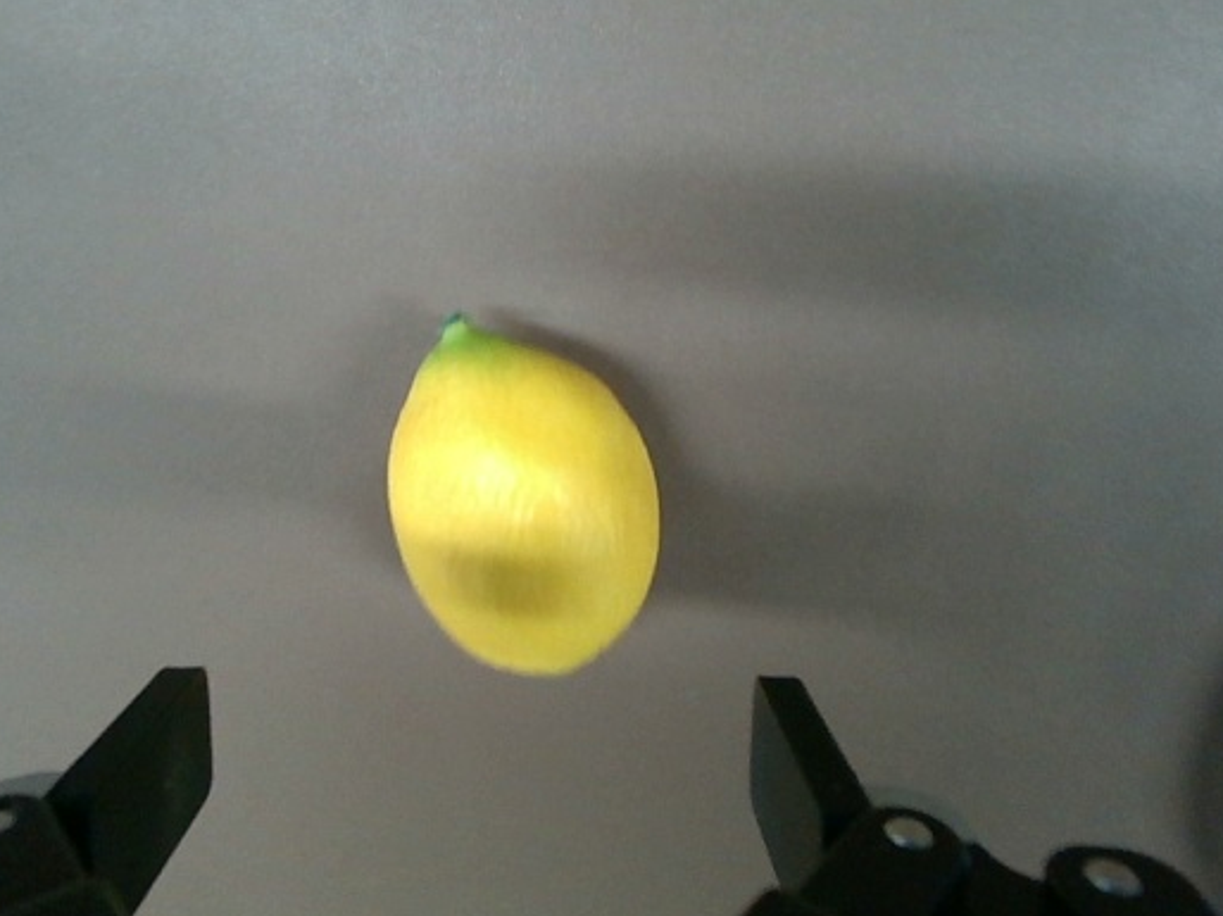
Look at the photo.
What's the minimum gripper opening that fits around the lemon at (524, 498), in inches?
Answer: Around 2.7 inches, I'd say.
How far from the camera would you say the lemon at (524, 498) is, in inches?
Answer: The depth is 8.0 inches.
